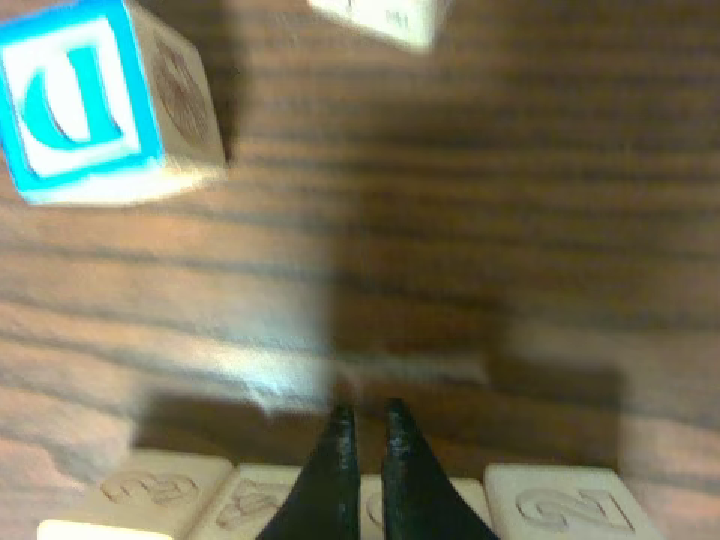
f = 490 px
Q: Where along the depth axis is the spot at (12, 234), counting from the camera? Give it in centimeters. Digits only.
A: 12.2
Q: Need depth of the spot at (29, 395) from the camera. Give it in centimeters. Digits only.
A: 12.7
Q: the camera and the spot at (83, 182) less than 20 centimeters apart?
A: yes
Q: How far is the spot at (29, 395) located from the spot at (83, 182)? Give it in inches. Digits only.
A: 2.9
